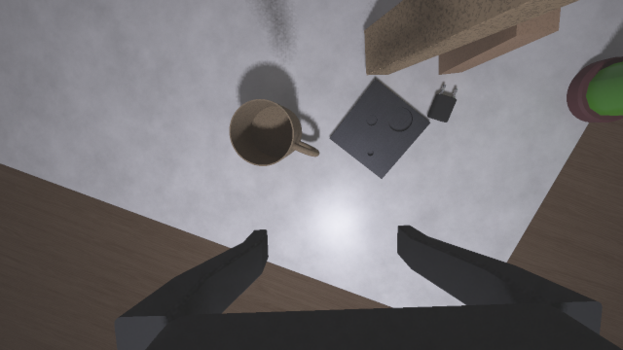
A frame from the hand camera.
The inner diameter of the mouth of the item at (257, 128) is 8.7 cm.
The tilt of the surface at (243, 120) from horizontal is 89 deg.
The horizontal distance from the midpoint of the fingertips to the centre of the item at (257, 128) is 12.2 cm.
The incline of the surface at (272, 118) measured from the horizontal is 0 deg.
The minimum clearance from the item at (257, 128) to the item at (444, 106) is 18.2 cm.
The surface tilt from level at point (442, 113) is 1 deg.
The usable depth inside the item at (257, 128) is 8.2 cm.
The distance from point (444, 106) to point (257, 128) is 30.1 cm.
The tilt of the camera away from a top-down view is 12 deg.
